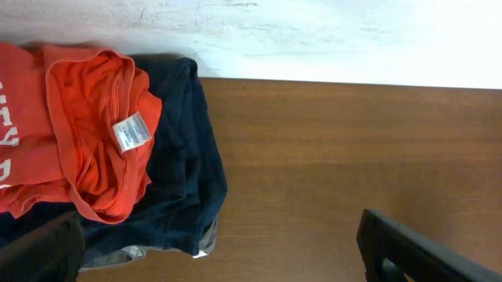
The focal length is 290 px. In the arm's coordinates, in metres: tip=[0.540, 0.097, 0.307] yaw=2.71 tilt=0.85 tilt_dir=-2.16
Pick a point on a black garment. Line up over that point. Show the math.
Black garment: pixel (170, 219)
Spot straight below the gripper: (182, 233)
Error right in the picture ≈ -0.014 m
Error up in the picture ≈ 0.014 m
Picture right, in the arm's axes = (cos(yaw), sin(yaw)) = (cos(2.71), sin(2.71)) = (-0.908, 0.418)
Picture up, in the arm's axes = (-sin(yaw), cos(yaw)) = (-0.418, -0.908)
Move = error right · picture right + error up · picture up = -0.014 · (-0.908, 0.418) + 0.014 · (-0.418, -0.908) = (0.007, -0.019) m
Goal = tip + move = (0.540, 0.097) + (0.007, -0.019) = (0.547, 0.078) m
Distance to move = √(0.007² + (-0.019)²) = 0.02025 m
Lined up before moving (within 0.02 m)? 0.02025 ≥ 0.02, so no
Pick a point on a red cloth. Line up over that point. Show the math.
Red cloth: pixel (48, 97)
Spot straight below the gripper: (182, 233)
Error right in the picture ≈ -0.151 m
Error up in the picture ≈ 0.131 m
Picture right, in the arm's axes = (cos(yaw), sin(yaw)) = (cos(2.71), sin(2.71)) = (-0.908, 0.418)
Picture up, in the arm's axes = (-sin(yaw), cos(yaw)) = (-0.418, -0.908)
Move = error right · picture right + error up · picture up = -0.151 · (-0.908, 0.418) + 0.131 · (-0.418, -0.908) = (0.082, -0.182) m
Goal = tip + move = (0.540, 0.097) + (0.082, -0.182) = (0.622, -0.085) m
Distance to move = √(0.082² + (-0.182)²) = 0.200 m
Lined up before moving (within 0.02 m)? 0.200 ≥ 0.02, so no
